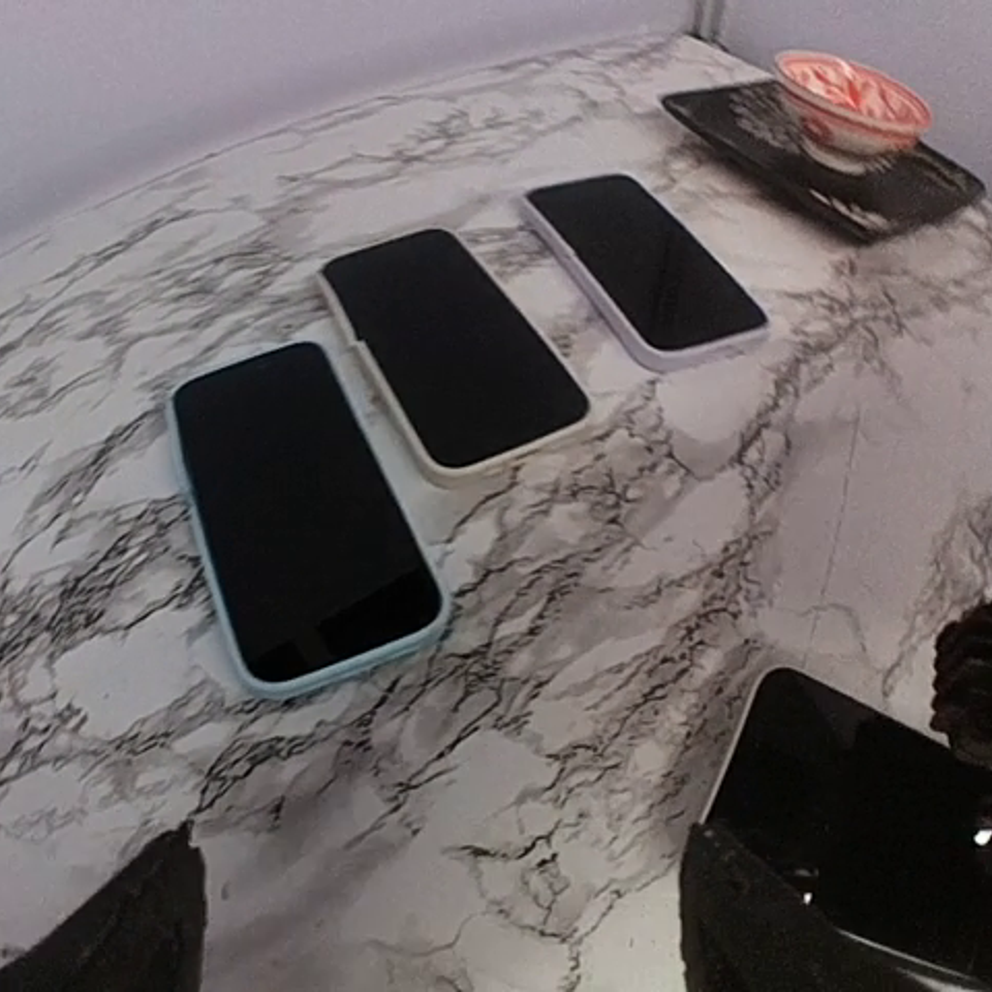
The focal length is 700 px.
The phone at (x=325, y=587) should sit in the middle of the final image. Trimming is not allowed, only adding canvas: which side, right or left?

left

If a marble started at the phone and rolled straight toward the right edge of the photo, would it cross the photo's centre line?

yes

